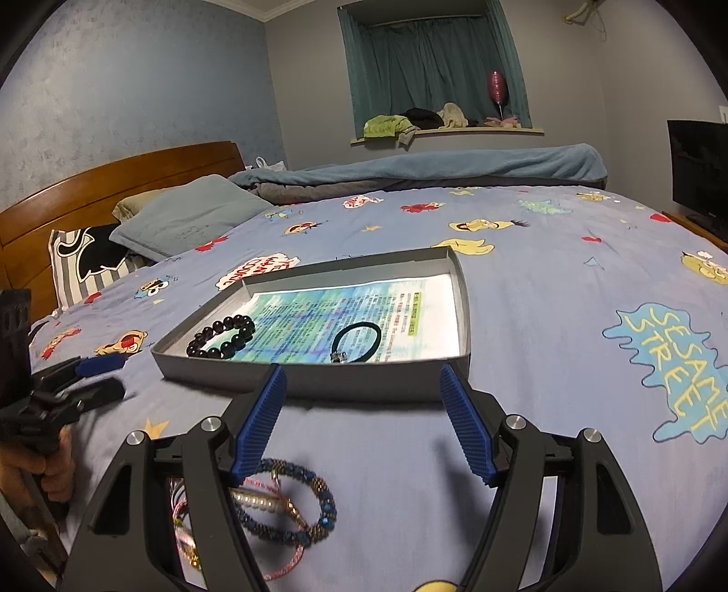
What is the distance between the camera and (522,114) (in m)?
1.579

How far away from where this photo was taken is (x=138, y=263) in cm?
79.3

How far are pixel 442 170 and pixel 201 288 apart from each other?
985 mm

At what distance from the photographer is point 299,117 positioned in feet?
6.943

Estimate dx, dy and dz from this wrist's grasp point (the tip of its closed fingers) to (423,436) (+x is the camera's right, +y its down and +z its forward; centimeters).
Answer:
(3.4, 3.9, 0.9)

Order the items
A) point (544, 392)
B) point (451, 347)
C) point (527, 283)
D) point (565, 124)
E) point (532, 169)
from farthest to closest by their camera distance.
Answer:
point (565, 124) > point (532, 169) > point (527, 283) > point (451, 347) > point (544, 392)

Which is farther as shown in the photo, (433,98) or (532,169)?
(433,98)

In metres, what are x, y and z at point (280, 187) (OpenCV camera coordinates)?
(-0.394, -0.548, 1.268)

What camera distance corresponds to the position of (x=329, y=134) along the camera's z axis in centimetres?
213.9

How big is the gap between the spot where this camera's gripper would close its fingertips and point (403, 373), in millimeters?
30

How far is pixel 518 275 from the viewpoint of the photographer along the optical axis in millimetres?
281

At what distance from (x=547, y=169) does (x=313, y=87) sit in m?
2.095

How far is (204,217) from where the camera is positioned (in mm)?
939

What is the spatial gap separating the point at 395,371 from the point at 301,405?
0.073 m

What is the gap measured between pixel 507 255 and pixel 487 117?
2.694m

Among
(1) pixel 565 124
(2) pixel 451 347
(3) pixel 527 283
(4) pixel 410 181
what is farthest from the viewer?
(1) pixel 565 124

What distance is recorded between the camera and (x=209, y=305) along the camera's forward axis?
32.3 centimetres

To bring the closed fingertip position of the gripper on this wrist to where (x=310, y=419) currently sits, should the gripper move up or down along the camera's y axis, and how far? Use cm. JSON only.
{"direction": "down", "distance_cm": 4.0}

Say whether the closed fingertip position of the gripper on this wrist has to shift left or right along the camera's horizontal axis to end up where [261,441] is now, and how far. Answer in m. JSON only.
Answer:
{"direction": "left", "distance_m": 0.034}

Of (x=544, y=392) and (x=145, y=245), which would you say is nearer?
(x=544, y=392)

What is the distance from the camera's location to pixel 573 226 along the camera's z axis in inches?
15.70

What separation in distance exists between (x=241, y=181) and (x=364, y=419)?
1.518 meters

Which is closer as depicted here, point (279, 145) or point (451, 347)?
point (451, 347)

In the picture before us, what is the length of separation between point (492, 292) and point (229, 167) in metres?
1.877

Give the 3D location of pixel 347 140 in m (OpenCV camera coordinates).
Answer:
(-0.108, -1.352, 2.129)

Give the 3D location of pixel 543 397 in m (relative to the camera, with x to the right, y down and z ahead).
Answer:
(0.110, 0.059, 0.135)

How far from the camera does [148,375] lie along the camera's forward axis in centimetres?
24.7
